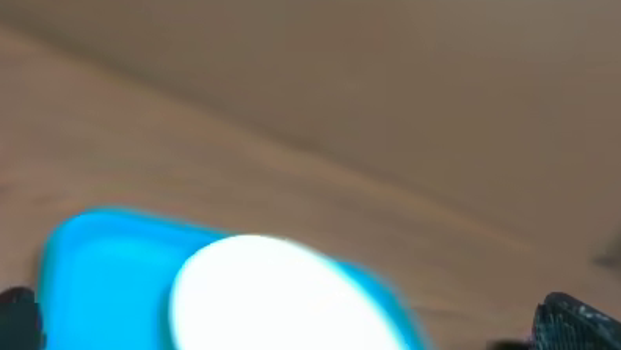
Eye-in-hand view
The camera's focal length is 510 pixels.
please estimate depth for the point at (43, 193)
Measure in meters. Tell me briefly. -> 0.364 metres or so.
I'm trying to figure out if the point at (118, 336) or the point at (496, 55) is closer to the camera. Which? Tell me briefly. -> Going with the point at (118, 336).
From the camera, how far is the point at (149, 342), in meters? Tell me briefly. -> I'd say 0.313 metres.
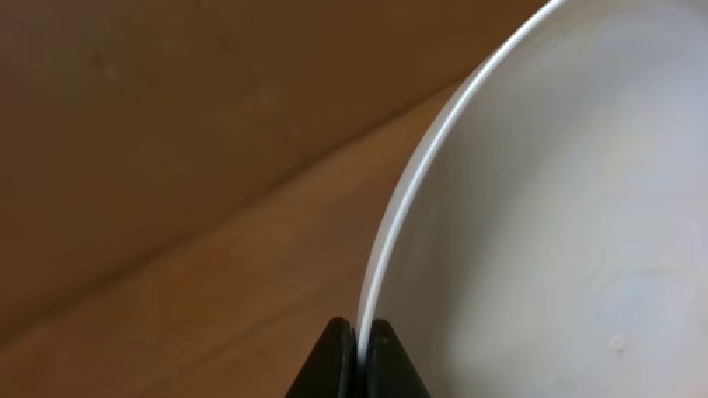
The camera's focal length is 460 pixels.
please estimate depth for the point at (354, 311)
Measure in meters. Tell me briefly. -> 0.423 metres or so.
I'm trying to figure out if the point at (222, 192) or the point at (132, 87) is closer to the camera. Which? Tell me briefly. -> Going with the point at (132, 87).
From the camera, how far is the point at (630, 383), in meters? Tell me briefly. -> I'd say 0.139 metres.
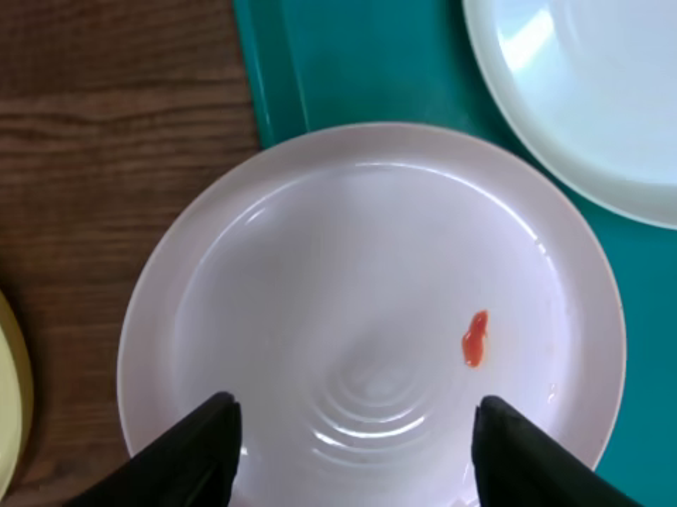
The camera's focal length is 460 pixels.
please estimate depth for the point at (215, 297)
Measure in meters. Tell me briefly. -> 0.177 metres or so.
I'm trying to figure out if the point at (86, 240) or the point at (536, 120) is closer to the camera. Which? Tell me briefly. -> Going with the point at (536, 120).
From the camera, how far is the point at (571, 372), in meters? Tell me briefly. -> I'd say 0.185 metres.
